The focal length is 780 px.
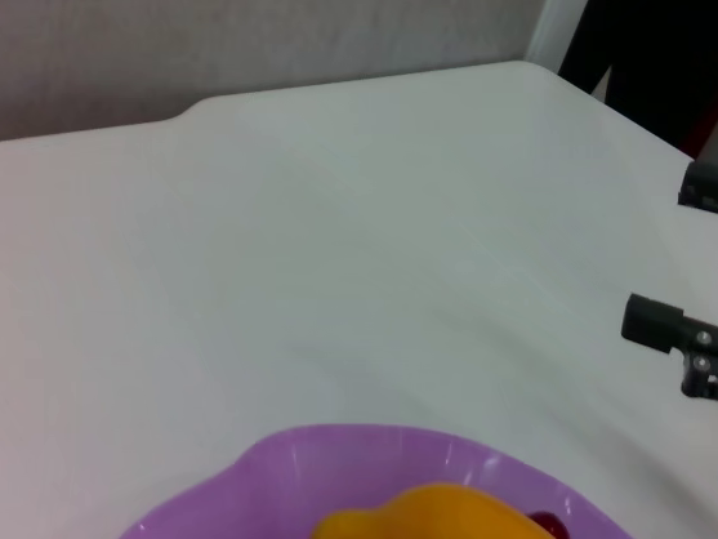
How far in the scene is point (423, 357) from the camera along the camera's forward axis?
1.308 ft

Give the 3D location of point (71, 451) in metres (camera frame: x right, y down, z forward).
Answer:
(-0.113, 0.072, 0.309)

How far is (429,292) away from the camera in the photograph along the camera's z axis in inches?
17.47

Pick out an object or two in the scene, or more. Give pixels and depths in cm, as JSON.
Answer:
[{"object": "plate", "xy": [204, 516], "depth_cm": 29.4}]

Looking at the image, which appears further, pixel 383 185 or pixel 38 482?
pixel 383 185

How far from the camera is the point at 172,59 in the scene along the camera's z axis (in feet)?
1.768

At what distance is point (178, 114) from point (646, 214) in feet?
1.135

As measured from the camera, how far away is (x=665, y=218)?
577 millimetres

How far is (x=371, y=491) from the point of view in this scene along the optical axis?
316 mm

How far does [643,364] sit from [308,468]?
0.217 m

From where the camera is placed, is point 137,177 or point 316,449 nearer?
point 316,449

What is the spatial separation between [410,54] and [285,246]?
0.991ft

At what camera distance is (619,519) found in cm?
34.8

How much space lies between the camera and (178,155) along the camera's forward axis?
493 millimetres

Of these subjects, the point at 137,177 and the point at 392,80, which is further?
the point at 392,80

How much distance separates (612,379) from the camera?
1.381 ft

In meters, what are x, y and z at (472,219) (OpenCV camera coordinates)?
(0.074, -0.032, 0.514)

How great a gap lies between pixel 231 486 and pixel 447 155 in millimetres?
340
